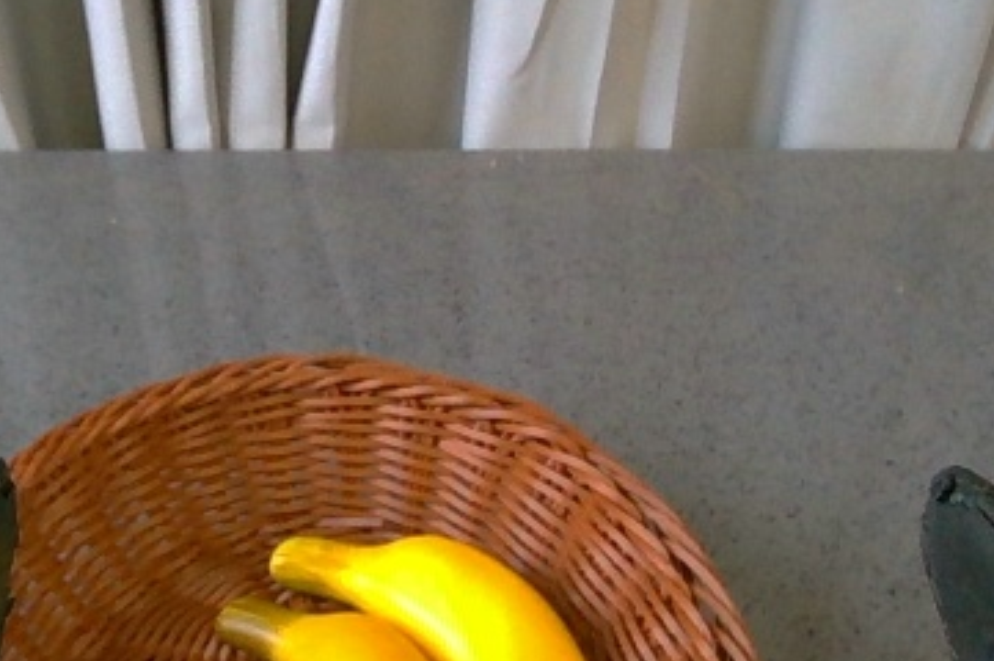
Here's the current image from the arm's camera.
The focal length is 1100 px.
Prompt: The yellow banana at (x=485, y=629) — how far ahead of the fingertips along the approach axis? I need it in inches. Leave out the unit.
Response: 5.7

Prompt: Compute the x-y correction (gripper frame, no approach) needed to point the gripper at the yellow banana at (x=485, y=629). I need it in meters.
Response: right 0.022 and down 0.184

